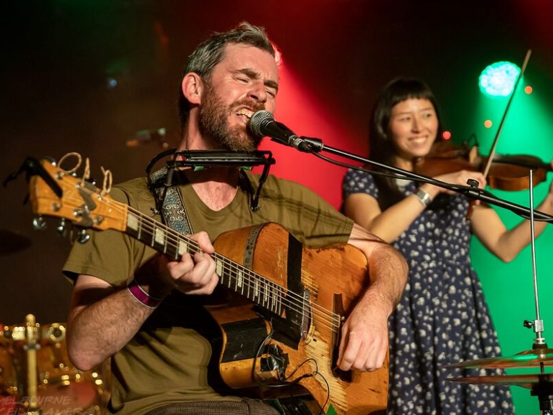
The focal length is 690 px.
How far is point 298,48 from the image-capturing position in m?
4.93

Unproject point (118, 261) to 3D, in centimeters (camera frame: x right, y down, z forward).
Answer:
(-49, 17, 213)

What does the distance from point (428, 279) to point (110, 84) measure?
7.84ft

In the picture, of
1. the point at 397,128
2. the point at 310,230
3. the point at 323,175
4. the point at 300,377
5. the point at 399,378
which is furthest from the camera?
the point at 323,175

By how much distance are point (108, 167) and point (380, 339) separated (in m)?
2.75

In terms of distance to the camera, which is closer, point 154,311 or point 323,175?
point 154,311

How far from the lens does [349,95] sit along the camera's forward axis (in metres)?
4.99

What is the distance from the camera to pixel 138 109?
4.58m

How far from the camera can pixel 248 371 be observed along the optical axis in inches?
78.9

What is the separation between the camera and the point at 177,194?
232 centimetres

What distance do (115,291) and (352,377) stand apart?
0.86 metres

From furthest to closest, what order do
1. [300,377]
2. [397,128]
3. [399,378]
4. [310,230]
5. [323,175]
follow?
[323,175], [397,128], [399,378], [310,230], [300,377]

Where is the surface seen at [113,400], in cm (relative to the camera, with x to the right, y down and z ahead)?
(-51, 60, 216)

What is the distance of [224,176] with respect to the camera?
2535 millimetres

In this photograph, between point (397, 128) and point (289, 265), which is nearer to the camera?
point (289, 265)

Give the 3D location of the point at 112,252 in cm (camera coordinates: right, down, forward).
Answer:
(-50, 14, 213)

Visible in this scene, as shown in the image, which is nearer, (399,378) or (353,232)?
(353,232)

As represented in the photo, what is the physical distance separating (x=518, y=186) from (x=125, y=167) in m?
2.47

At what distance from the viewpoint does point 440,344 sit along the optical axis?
3.39m

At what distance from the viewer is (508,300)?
4.91m

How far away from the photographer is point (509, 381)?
5.92 feet

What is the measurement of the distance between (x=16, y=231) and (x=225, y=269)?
2.14 meters

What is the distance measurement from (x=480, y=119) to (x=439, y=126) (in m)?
1.17
